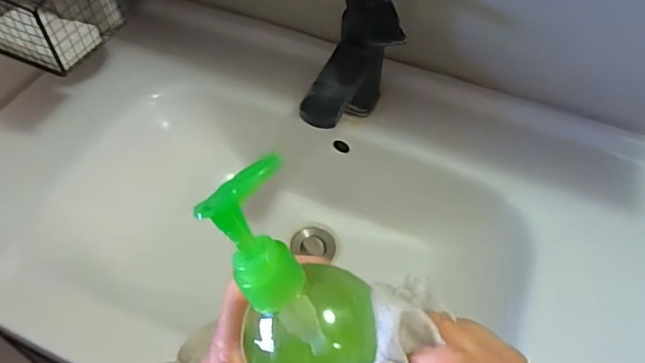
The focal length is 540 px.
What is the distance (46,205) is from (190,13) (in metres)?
0.288

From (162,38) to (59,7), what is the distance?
16.4 centimetres

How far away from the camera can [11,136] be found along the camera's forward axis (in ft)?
2.095

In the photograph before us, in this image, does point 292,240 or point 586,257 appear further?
point 292,240

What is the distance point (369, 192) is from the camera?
2.265 ft

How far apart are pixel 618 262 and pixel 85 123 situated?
60.5 centimetres

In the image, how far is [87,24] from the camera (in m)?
0.554

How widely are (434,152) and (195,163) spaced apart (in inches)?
11.68

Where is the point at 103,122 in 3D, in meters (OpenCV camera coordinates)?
(-0.261, -0.072, 0.645)

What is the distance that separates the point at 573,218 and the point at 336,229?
11.31 inches

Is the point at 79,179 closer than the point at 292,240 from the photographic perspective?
Yes

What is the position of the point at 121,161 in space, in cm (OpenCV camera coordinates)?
(-23.6, -2.5, 63.7)

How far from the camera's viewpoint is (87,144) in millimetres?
634

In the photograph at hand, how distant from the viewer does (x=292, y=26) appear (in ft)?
2.493

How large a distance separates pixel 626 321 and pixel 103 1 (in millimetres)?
605

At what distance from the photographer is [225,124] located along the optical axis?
68.0 centimetres

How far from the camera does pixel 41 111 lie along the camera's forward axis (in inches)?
26.26

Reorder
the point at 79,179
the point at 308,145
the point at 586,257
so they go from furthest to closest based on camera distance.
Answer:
the point at 308,145, the point at 79,179, the point at 586,257

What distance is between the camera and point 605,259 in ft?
1.786

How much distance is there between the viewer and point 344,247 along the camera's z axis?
0.717 metres

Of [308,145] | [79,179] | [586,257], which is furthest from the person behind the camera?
[308,145]

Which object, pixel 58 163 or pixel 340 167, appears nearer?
pixel 58 163

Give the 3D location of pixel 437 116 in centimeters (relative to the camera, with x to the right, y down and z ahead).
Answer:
(14.5, -8.3, 67.0)
